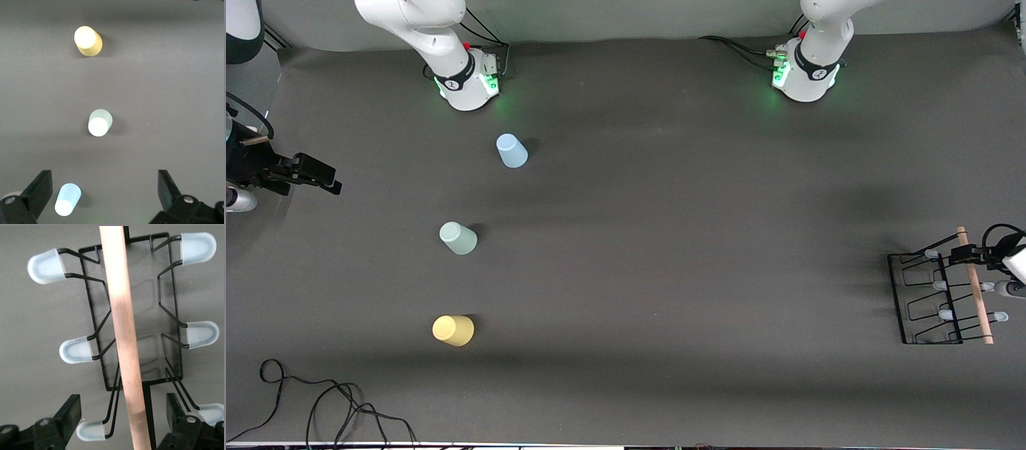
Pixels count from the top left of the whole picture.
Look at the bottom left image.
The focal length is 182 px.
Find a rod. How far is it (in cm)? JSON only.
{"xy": [125, 333], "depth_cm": 11.3}
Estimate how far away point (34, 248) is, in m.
0.262
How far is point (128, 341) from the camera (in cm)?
11.5
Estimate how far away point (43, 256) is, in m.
0.117
